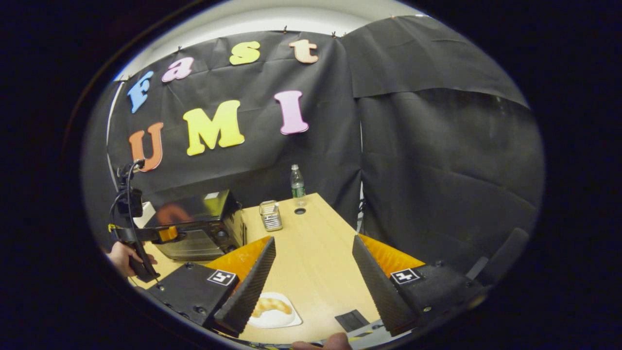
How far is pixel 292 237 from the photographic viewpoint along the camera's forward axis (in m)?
0.536

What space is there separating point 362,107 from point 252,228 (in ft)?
3.390

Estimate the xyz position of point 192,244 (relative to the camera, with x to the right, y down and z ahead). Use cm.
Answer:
(-38.0, 23.6, 34.1)

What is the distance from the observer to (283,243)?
0.507 metres

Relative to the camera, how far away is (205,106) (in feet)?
2.104

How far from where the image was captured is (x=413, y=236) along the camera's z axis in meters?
0.713

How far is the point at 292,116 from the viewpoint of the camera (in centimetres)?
83.8

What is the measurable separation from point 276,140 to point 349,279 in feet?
2.678

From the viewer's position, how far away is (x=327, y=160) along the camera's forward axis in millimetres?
1008

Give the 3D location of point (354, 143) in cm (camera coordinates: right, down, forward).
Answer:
(29.1, -27.9, 102.1)

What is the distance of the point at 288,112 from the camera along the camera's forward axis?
0.826 meters

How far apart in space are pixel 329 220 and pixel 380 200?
1.713 ft

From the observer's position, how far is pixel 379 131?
2.776ft

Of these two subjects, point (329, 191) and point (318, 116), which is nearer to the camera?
point (318, 116)

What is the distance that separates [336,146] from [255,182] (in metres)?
0.573

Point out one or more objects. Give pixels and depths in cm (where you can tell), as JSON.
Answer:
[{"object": "oven", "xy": [197, 226], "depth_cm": 33.0}, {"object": "bread roll", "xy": [270, 306]}, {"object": "white plate", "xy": [286, 320]}, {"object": "green-labelled bottle", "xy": [296, 181], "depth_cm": 73.9}, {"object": "wire holder", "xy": [270, 215]}]

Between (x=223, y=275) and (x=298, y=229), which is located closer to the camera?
(x=223, y=275)
